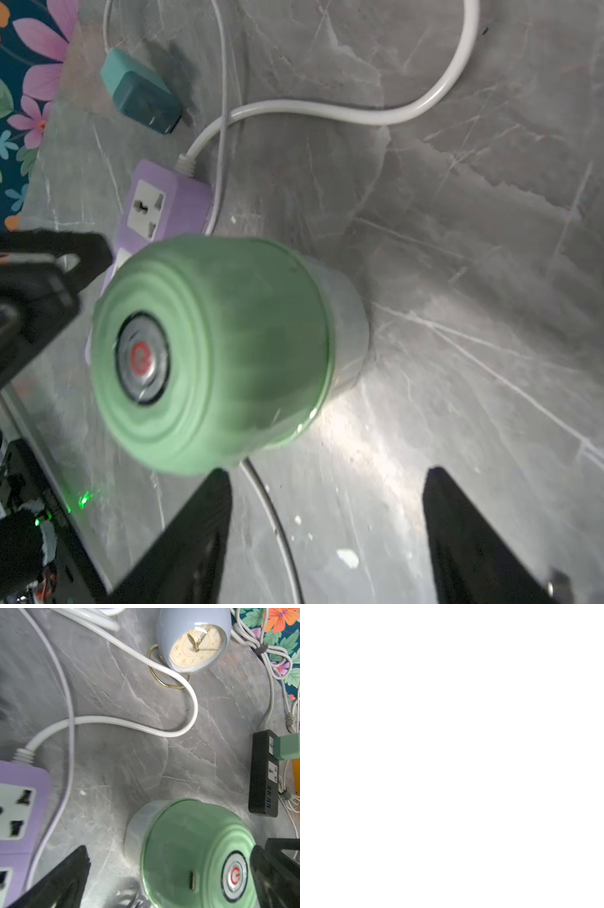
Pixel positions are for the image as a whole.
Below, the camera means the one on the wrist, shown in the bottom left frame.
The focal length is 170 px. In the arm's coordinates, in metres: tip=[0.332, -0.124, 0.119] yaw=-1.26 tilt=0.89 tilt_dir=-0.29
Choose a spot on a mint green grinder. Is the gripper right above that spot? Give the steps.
Mint green grinder: pixel (194, 855)
Where the gripper would land: (115, 829)
Error right in the image ~ 0.018 m
Error up in the image ~ -0.004 m
Image right, in the arm's axes = (cos(yaw), sin(yaw)) = (cos(-1.26), sin(-1.26)) = (0.306, -0.952)
Image up, in the arm's axes = (-sin(yaw), cos(yaw)) = (0.952, 0.306)
Move = error right * image right + error up * image up = 0.018 * (0.306, -0.952) + (-0.004) * (0.952, 0.306) = (0.002, -0.018) m
New position = tip + move = (0.332, -0.124) + (0.002, -0.018) = (0.334, -0.142) m
Length of the move = sqrt(0.002**2 + (-0.018)**2) = 0.018 m
Lined up (within 0.02 m)? 0.018 < 0.02, so yes
